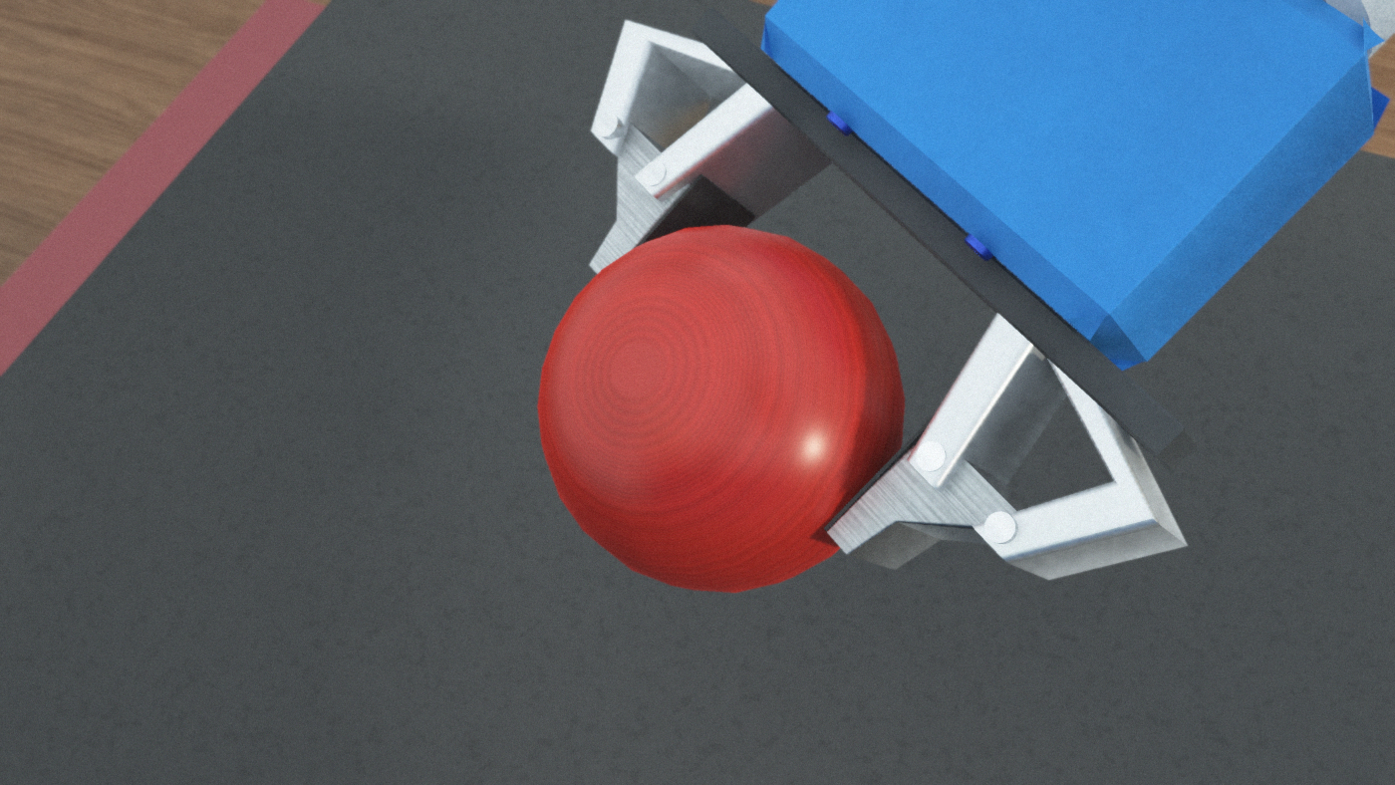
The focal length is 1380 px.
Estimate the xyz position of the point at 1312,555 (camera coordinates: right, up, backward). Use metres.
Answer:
(0.148, -0.039, -0.332)

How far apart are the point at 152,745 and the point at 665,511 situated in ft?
0.527

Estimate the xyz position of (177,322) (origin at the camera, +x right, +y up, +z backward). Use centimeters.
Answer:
(-14.2, 1.9, -37.7)

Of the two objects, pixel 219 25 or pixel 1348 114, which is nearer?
pixel 1348 114

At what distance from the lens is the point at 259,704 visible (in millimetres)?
309

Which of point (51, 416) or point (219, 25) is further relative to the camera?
point (219, 25)

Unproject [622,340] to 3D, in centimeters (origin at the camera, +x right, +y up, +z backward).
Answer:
(-1.2, 0.8, -21.2)

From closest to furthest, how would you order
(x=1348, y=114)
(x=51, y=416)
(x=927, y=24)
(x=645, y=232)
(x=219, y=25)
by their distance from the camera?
(x=1348, y=114) → (x=927, y=24) → (x=645, y=232) → (x=51, y=416) → (x=219, y=25)

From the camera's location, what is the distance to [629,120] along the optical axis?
0.816 feet

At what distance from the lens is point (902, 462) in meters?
0.210

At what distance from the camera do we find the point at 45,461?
13.74 inches

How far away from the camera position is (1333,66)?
7.45 inches

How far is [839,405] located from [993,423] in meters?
0.023

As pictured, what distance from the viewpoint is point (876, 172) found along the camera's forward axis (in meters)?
0.228

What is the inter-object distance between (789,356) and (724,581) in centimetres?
3.9

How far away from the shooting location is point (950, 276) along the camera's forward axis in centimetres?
38.6

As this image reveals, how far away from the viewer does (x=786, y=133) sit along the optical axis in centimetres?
24.0

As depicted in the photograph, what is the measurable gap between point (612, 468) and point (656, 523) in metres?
0.011

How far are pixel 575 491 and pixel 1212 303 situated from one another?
23.1 centimetres

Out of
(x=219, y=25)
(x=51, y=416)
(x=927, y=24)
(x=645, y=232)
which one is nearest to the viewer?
(x=927, y=24)

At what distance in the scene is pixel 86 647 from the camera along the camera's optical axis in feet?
1.044

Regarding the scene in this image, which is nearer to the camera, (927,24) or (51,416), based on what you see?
(927,24)

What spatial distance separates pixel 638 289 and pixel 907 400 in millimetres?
160
